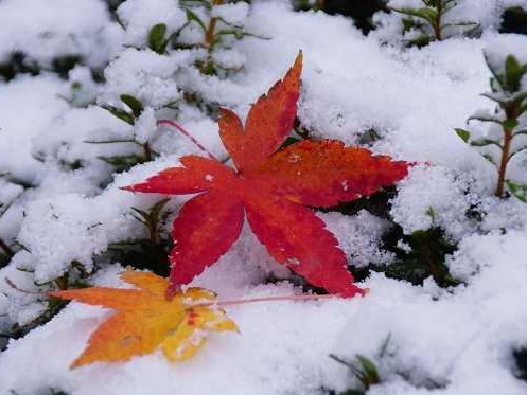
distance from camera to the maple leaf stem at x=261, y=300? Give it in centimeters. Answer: 16.3 cm
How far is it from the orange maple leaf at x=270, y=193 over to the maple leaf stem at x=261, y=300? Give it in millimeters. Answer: 27 mm
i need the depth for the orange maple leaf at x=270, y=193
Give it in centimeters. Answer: 17.1 cm
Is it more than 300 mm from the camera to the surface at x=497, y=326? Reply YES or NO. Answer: NO
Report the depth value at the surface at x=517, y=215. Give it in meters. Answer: 0.164 m
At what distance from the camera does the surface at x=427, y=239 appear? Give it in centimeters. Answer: 16.5 cm
